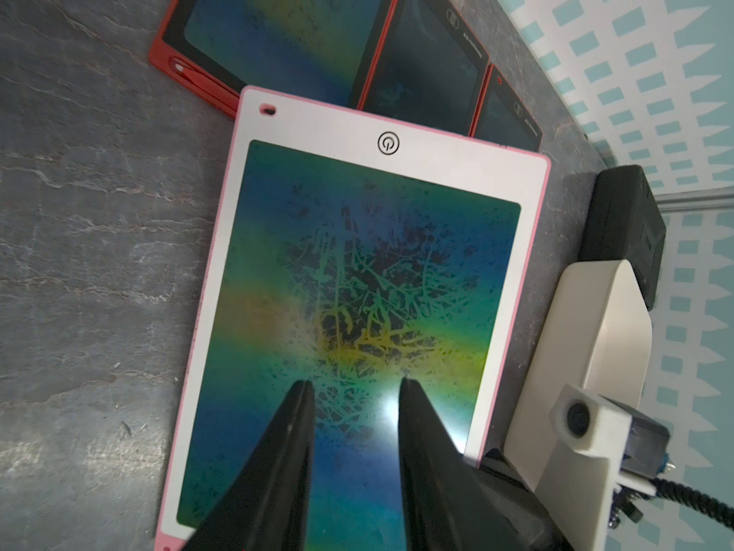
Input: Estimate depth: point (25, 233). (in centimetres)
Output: Somewhere near 15.6 centimetres.
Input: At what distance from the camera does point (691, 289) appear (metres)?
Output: That's 0.719 metres.
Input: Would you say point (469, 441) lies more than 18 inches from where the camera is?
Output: No.
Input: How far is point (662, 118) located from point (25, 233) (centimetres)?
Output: I'd say 72.8 centimetres.
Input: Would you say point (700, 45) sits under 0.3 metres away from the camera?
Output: No.
